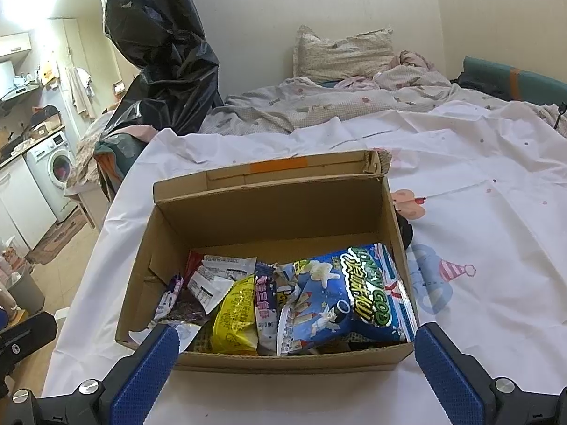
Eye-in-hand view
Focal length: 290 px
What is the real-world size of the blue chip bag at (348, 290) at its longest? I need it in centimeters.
Probably 10.3 centimeters.
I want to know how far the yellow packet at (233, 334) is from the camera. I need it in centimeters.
24.2 centimeters or so.
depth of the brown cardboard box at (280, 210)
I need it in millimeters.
344 millimeters from the camera.
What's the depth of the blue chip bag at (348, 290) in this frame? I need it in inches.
Depth: 8.4 inches.
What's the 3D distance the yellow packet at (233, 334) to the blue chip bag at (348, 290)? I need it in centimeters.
I get 10.8 centimeters.
